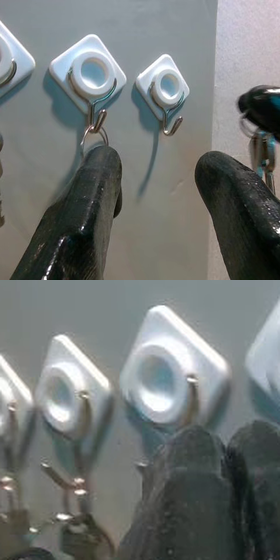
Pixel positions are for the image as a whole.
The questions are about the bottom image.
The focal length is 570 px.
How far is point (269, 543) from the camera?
0.06m

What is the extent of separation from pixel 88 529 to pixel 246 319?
120 mm

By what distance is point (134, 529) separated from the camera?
7.0cm

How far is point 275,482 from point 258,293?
107 mm

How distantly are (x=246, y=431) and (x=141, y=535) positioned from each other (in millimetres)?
38

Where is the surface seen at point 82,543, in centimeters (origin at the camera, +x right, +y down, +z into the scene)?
(-2.4, 5.3, 24.7)

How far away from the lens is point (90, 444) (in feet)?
0.80

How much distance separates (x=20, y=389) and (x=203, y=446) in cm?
20.1

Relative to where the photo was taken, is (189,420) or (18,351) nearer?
(189,420)

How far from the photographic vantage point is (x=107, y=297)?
22.3 centimetres

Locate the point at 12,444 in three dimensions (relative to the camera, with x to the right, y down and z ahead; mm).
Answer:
(-64, 12, 294)

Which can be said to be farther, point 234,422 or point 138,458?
point 138,458

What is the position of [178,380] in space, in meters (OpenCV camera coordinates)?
(0.013, -0.013, 0.188)

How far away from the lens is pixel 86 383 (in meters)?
0.23

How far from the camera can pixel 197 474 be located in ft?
0.24

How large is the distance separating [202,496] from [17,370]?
222 mm

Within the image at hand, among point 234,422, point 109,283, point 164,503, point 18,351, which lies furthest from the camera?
point 18,351

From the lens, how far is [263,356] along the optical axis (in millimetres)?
167

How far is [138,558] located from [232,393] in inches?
4.99

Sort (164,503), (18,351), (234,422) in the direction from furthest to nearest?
(18,351) > (234,422) > (164,503)

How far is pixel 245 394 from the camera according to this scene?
0.18m

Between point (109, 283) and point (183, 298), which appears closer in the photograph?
point (183, 298)

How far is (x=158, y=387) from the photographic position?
200 mm
